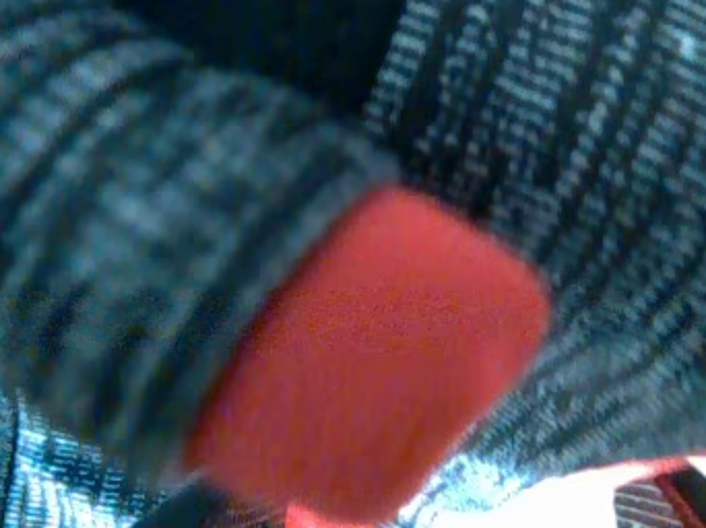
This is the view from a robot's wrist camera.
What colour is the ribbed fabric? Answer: Dark blue-grey with lighter streaks
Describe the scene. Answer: A blurry close-up shows dark, ribbed or striped fabric filling most of the view. A smooth, plain object sits in the middle against the fabric, and its red colour stands out. A bright white area is visible at the bottom right.
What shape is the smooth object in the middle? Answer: Roughly rectangular with rounded corners
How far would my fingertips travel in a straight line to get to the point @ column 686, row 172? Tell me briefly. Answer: The fingertips are 5.7 cm from the point @ column 686, row 172.
